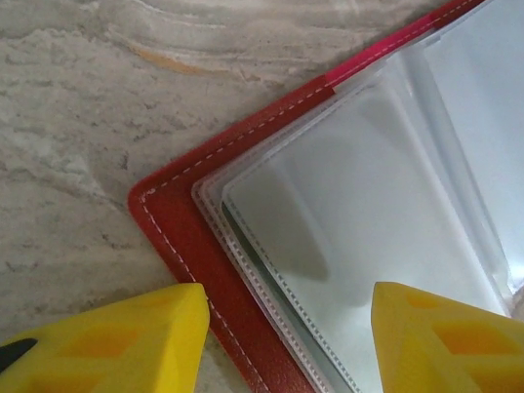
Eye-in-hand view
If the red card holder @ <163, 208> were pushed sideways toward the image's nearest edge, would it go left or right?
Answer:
Left
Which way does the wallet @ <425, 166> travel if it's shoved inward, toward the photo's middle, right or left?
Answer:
Left
